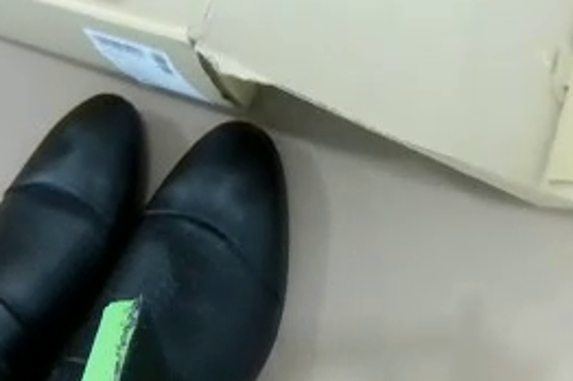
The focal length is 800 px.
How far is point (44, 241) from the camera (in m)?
0.411
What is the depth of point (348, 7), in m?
0.374
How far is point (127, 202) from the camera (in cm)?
44.1
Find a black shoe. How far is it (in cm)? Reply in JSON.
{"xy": [206, 250], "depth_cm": 40.6}
